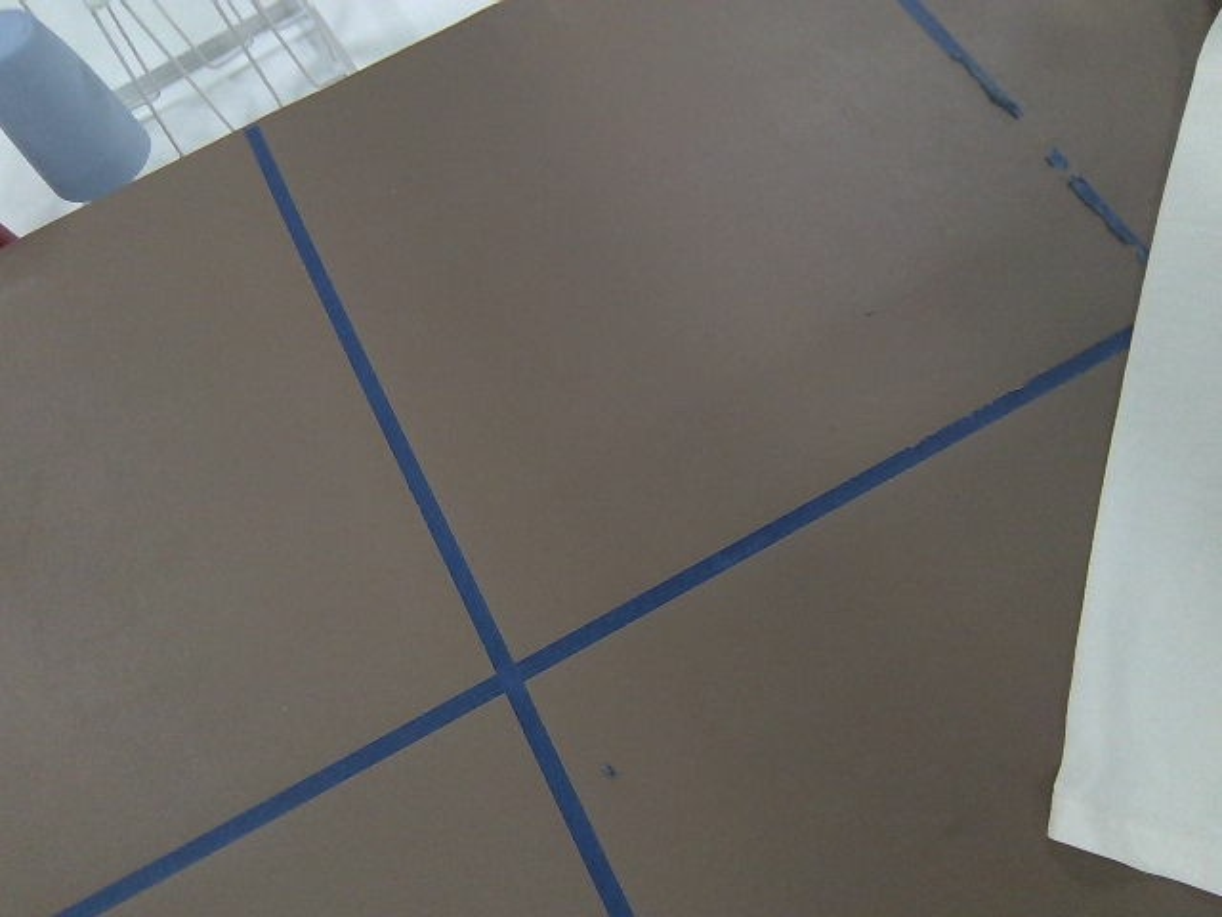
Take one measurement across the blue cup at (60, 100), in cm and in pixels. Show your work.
True size ≈ 7.4 cm
Edge pixels: (12, 144), (93, 71)
Apparent size = sqrt((93 - 12)^2 + (144 - 71)^2) = 109 px
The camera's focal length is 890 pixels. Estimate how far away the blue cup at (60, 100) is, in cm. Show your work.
Depth = focal length * true size / apparent size = 890 * 7.4 / 109 = 60.4 cm
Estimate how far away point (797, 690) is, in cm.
41.8
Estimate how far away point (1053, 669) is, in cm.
40.9
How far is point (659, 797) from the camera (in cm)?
40.8
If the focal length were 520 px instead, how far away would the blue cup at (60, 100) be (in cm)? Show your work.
Depth = focal length * true size / apparent size = 520 * 7.4 / 109 = 35.3 cm
